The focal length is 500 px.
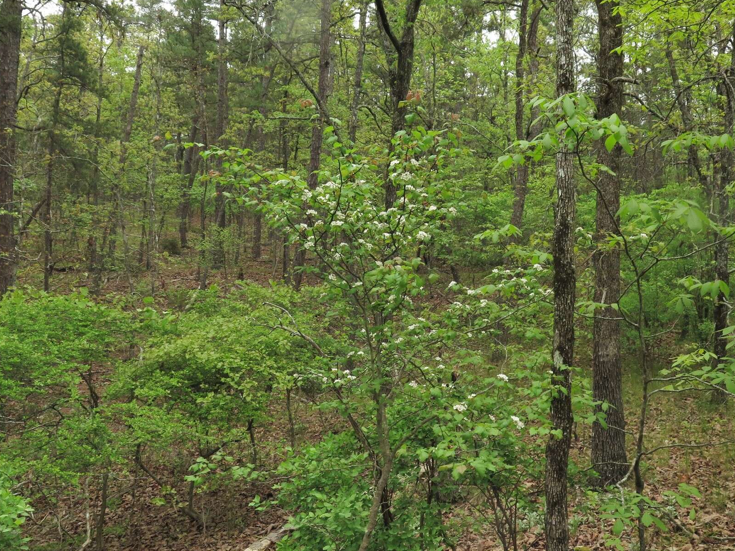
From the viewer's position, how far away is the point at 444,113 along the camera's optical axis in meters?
18.7

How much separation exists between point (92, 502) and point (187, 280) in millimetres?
12869

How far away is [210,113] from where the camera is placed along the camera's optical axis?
2610cm

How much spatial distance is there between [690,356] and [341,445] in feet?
10.00

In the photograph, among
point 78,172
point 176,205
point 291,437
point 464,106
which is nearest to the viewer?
point 291,437

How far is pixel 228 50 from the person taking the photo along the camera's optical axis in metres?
20.8

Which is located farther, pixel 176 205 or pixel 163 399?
pixel 176 205

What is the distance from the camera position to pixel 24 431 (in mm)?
7306

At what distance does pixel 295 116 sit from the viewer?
442 centimetres

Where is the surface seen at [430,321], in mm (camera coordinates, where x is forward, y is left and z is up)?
(4074, -525, -384)

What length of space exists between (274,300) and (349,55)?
633 inches

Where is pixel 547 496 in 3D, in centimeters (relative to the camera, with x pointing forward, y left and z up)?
(355, -133, -163)

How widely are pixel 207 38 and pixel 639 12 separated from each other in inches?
788

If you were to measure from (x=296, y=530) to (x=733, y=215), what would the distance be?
10.3 meters

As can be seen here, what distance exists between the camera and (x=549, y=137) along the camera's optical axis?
2.47 metres

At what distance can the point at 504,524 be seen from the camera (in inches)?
167

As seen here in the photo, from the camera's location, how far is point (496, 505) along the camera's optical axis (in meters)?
4.92

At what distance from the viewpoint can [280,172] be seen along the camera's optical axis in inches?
150

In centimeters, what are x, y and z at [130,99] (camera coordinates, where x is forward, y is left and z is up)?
(2473, 1124, 838)

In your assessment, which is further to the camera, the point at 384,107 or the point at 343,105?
the point at 343,105

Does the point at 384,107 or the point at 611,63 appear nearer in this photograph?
the point at 611,63

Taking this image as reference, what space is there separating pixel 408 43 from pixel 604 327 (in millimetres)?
4398

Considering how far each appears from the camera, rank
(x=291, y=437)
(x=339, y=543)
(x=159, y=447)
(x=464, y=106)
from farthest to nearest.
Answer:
(x=464, y=106)
(x=291, y=437)
(x=159, y=447)
(x=339, y=543)
